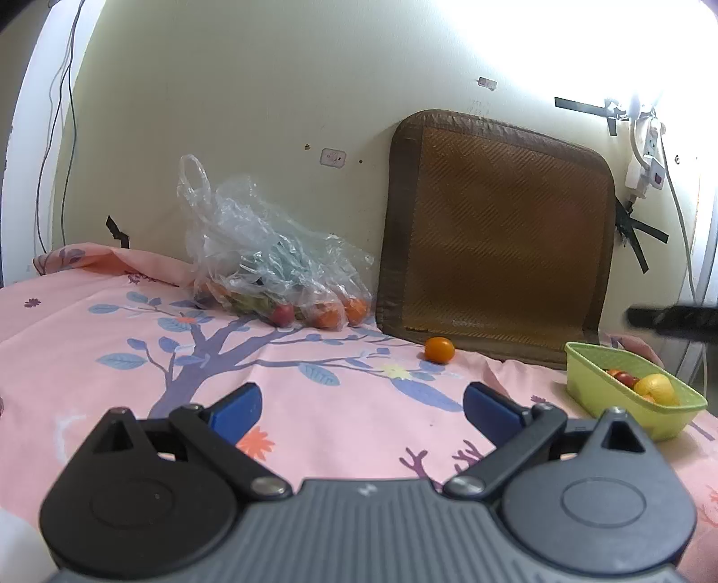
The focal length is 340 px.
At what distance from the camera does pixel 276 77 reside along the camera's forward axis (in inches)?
14.83

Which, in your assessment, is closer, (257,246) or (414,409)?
(414,409)

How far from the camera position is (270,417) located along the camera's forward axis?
0.207 metres

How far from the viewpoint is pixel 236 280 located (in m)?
0.348

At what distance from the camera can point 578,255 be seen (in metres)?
0.435

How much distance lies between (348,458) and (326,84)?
44.6 centimetres

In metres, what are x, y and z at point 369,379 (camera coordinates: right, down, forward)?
(0.002, 0.061, 0.288)

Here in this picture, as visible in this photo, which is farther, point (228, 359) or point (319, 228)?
point (319, 228)

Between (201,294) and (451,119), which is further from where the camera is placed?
(451,119)

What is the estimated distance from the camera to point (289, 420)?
0.209 metres

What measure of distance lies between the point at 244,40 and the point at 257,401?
20.09 inches

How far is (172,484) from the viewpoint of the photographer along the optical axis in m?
0.053

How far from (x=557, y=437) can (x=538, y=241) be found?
424 mm

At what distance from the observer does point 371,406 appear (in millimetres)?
248

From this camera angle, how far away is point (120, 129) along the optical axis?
1.255 feet

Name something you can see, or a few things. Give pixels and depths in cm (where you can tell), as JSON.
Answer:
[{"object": "green basket", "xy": [597, 386], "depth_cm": 27.1}, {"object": "pink sheet", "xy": [112, 323], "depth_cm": 26.3}, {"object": "brown woven mat", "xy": [498, 238], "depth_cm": 43.1}, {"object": "loose orange", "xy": [439, 349], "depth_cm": 35.5}, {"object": "clear plastic bag", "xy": [265, 265]}]

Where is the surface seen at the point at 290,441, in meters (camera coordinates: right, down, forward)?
(-0.047, 0.081, 0.190)
